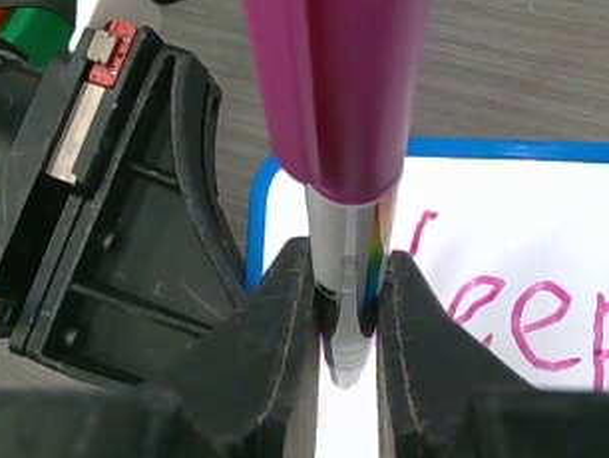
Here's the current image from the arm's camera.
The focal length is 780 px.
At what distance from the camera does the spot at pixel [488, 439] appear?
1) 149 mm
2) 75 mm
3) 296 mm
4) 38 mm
4

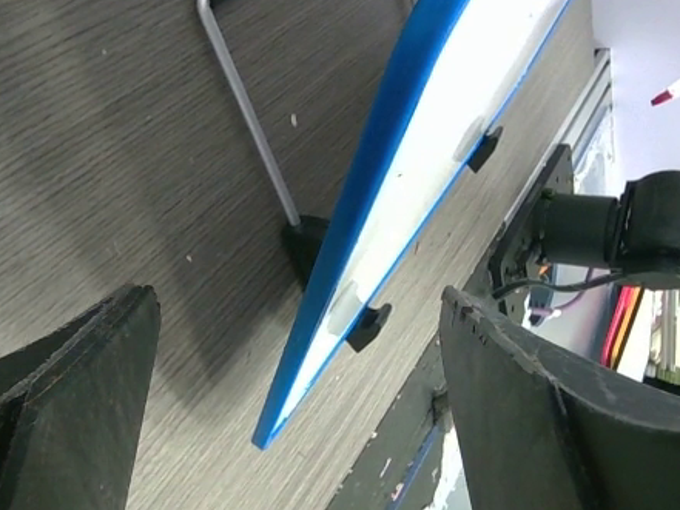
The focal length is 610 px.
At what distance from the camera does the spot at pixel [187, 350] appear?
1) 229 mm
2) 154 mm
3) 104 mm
1

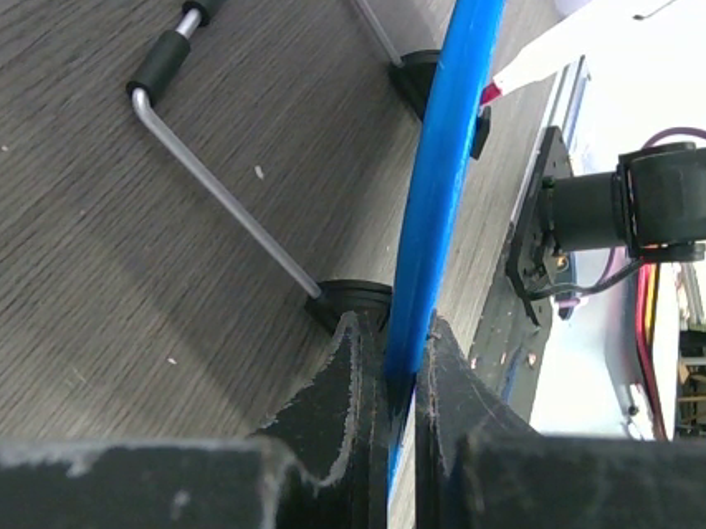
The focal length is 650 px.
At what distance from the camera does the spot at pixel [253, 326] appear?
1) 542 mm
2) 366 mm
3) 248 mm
3

